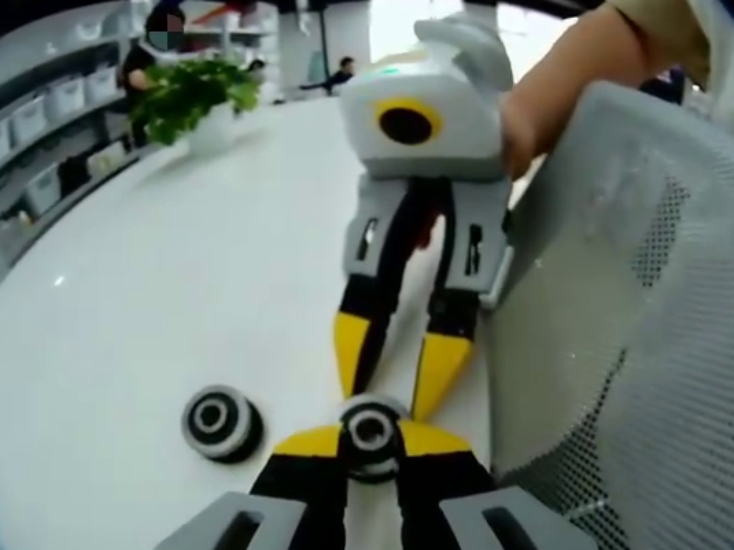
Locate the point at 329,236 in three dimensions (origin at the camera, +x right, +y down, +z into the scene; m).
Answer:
(-0.035, -0.036, 0.274)

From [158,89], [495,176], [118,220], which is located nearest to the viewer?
[495,176]

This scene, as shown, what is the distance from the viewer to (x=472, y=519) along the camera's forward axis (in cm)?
4.4

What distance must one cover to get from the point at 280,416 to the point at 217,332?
0.085 metres

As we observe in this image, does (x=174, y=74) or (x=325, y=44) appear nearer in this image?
(x=174, y=74)

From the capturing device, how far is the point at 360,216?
6.44 inches

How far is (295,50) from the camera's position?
3437 mm

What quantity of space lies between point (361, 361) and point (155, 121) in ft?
2.528

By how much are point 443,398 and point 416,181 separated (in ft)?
0.395

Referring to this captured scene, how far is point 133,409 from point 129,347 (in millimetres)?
63

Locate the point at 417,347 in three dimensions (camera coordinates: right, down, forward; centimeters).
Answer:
(3.1, 4.4, 17.4)

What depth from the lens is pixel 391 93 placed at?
101mm

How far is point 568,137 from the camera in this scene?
0.158 meters

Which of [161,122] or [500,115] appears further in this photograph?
[161,122]

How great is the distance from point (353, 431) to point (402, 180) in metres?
0.131

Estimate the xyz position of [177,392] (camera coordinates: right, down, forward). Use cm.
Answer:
(-12.3, 7.4, 14.9)

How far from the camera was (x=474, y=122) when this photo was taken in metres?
0.104

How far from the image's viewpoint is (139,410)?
0.135m

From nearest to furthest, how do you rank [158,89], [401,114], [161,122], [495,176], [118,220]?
[401,114] < [495,176] < [118,220] < [158,89] < [161,122]

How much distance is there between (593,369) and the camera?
12.4cm

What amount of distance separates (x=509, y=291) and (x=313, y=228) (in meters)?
0.192

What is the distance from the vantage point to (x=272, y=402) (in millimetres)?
148

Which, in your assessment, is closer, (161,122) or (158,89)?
(158,89)
